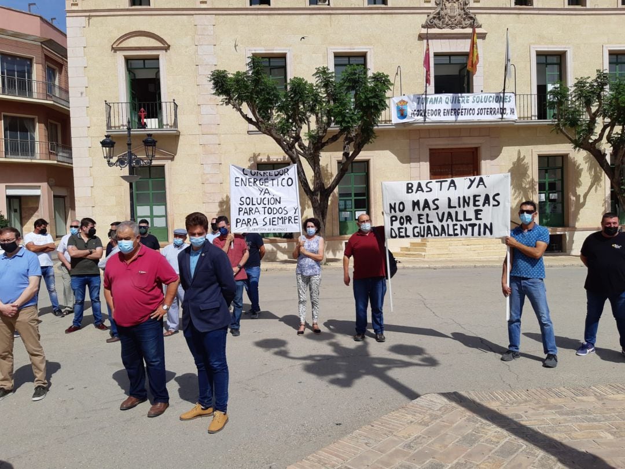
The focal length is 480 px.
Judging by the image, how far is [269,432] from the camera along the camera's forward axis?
159 inches

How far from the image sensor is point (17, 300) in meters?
5.07

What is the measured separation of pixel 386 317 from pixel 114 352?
14.6 ft

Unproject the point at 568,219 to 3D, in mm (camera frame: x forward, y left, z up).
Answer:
(20281, -10888, 652)

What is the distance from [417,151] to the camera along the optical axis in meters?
19.8

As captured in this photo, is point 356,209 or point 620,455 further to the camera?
point 356,209

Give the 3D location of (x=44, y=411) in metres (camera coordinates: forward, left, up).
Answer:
(4.69, 2.63, -1.74)

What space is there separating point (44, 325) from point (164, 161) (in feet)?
38.3

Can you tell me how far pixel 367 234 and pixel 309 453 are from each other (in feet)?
12.2

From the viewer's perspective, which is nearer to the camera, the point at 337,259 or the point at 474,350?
the point at 474,350

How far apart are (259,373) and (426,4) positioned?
61.2 ft

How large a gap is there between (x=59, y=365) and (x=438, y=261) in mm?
13274

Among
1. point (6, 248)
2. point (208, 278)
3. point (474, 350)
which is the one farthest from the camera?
point (474, 350)

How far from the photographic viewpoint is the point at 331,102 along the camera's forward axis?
1644 centimetres

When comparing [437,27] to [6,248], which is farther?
[437,27]

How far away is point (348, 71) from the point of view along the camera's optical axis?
15.3m

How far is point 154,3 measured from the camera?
19.1 metres

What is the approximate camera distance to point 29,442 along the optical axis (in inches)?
158

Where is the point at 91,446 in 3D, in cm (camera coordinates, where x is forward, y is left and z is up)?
(390, 181, -174)

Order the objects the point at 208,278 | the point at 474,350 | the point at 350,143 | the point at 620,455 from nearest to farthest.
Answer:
the point at 620,455, the point at 208,278, the point at 474,350, the point at 350,143

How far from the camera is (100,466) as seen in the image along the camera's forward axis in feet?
11.7

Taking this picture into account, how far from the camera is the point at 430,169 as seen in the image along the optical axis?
2050 centimetres

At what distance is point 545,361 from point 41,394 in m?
5.60
